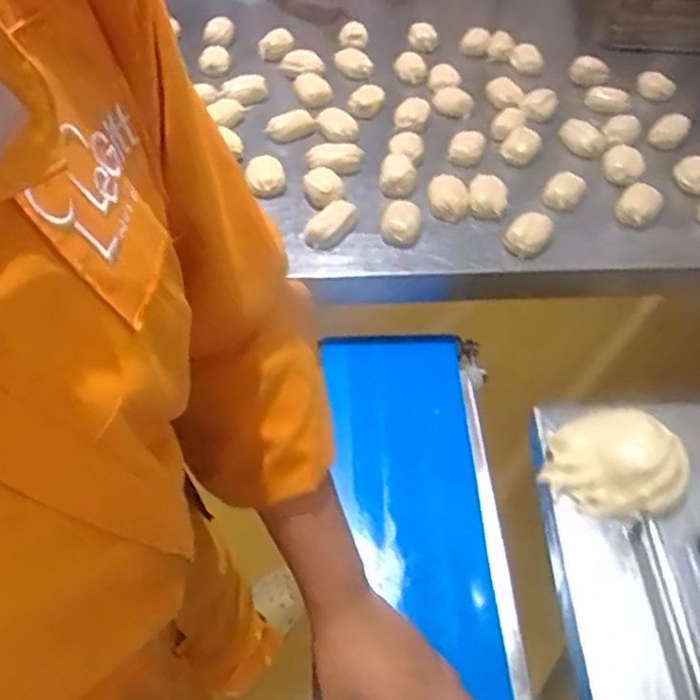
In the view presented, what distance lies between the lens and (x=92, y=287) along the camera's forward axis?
22.6 cm

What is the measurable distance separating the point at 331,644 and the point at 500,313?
0.500m

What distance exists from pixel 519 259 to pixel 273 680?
925mm

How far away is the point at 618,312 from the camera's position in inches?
29.05

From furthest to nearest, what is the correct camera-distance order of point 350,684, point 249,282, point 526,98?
point 526,98 > point 350,684 > point 249,282

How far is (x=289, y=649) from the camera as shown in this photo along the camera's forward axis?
4.100 ft

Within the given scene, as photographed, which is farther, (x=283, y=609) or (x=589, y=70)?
(x=283, y=609)

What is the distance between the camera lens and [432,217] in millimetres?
806

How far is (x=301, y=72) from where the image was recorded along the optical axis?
3.348ft

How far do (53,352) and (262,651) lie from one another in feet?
3.301

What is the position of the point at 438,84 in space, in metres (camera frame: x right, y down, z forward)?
(0.132, -0.393, 1.005)

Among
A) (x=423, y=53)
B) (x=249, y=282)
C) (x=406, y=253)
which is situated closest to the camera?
(x=249, y=282)

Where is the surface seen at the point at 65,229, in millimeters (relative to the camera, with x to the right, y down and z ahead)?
(-90, -38, 220)

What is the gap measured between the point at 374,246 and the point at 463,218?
11.5cm

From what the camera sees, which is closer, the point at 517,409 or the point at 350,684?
the point at 350,684

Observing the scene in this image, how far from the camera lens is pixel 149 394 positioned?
0.820ft

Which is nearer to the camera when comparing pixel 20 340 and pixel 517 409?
pixel 20 340

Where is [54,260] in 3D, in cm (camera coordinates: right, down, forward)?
(-9.1, -2.7, 21.4)

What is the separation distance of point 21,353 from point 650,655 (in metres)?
0.425

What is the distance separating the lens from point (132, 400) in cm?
23.8

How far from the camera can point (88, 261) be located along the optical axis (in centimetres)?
22.6

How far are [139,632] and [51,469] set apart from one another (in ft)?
0.370

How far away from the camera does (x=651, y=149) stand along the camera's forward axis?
3.006 ft
